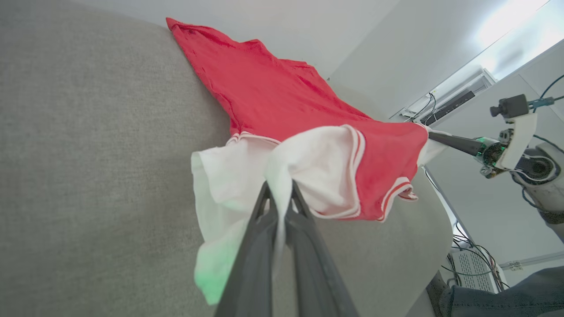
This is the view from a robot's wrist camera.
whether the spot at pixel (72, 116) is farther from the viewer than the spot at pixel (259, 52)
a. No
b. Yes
a
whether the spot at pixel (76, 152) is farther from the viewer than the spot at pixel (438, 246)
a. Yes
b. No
b
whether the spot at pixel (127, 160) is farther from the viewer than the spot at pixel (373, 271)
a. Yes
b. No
b
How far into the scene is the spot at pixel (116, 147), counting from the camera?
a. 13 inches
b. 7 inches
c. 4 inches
b
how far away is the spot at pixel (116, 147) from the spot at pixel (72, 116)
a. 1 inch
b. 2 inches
b
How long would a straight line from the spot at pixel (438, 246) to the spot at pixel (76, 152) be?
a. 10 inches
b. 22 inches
b
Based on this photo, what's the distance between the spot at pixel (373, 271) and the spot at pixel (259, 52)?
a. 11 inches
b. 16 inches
b
